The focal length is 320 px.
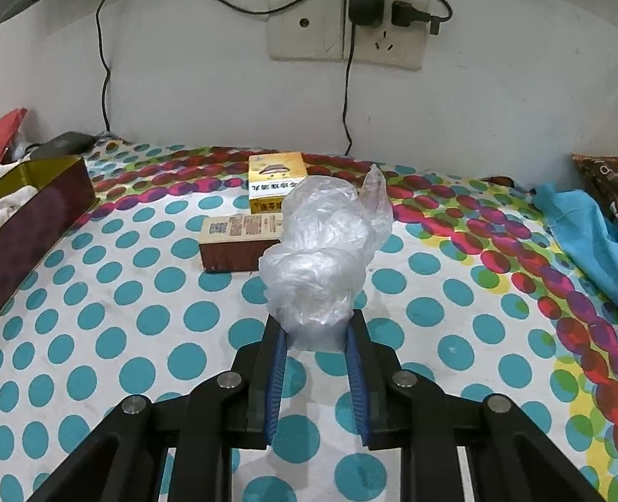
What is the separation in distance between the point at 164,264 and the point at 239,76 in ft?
0.816

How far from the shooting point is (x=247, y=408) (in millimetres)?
73

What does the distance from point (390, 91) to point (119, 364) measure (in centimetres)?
34.9

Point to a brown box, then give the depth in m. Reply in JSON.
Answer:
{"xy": [240, 244], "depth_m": 0.203}

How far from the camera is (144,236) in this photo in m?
0.250

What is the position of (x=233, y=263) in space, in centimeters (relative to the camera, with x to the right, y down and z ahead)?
(-5.2, 0.9, 21.3)

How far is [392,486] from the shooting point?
110mm

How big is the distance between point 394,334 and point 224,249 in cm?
12.1

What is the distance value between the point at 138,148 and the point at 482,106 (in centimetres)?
46.5

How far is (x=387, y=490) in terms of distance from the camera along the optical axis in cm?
10.9

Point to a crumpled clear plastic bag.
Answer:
(324, 249)

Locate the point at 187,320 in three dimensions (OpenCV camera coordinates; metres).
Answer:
(-0.076, 0.044, 0.185)

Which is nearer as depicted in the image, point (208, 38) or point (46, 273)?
point (46, 273)

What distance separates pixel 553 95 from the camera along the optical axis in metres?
0.244

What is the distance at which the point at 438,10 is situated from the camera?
230 millimetres

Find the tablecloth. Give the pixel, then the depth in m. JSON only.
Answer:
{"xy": [109, 327], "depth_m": 0.177}

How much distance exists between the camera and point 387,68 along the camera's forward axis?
0.290 meters

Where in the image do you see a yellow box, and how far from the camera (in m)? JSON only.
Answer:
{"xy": [276, 180], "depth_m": 0.258}

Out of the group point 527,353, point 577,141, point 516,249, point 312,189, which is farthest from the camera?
point 577,141

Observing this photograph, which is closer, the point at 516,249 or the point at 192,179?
the point at 516,249

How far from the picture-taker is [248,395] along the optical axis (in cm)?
7.8
